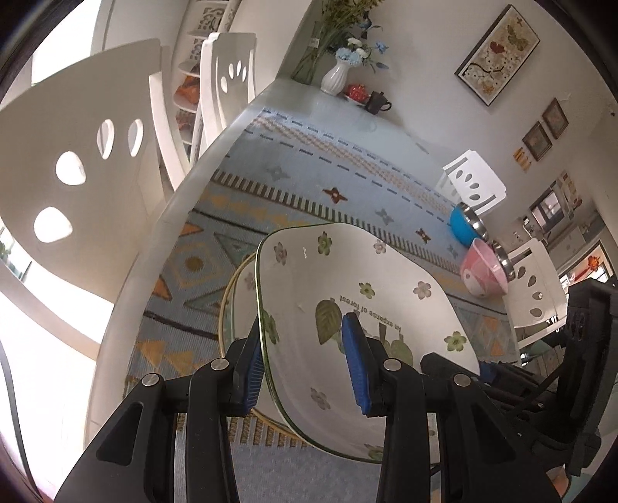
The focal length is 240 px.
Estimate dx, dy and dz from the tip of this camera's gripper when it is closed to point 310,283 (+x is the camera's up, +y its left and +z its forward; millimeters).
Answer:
(18, -3, 22)

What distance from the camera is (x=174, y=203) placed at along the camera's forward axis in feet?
0.78

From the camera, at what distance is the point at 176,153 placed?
0.34 m

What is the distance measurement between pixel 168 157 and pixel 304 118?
1.111ft

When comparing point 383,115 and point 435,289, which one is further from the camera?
point 383,115

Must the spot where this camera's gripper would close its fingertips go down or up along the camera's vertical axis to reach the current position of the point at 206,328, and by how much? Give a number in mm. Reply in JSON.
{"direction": "down", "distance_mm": 26}

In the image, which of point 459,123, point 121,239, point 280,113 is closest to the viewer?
point 121,239

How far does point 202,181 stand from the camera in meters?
0.27

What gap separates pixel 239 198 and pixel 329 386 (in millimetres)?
237

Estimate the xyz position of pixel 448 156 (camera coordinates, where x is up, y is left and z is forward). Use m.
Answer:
(0.560, -0.784, 1.052)

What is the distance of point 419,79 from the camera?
29.58 inches

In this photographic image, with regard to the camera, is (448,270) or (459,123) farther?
(459,123)

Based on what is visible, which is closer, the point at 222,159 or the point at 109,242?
the point at 109,242

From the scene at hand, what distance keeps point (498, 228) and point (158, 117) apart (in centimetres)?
207.0

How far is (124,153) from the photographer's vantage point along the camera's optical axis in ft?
0.73

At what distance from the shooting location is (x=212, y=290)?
0.677 ft

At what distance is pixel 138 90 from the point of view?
0.19m

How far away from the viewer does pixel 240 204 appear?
0.28 metres

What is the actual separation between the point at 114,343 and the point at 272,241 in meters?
0.16

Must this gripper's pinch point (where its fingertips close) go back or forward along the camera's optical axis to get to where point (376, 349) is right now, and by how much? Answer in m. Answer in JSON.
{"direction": "back", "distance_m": 0.041}

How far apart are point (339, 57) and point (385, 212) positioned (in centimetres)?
72.6

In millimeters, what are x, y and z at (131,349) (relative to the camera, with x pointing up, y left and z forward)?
(-74, 143, 144)

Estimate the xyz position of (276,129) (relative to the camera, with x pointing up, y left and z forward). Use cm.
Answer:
(26.0, 6.1, 42.6)

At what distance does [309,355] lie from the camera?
0.13 meters

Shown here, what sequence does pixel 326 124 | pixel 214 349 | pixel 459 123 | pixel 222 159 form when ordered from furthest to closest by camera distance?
pixel 459 123
pixel 326 124
pixel 222 159
pixel 214 349

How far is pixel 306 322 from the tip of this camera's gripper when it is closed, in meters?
0.01

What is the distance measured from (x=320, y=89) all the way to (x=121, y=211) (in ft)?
2.93
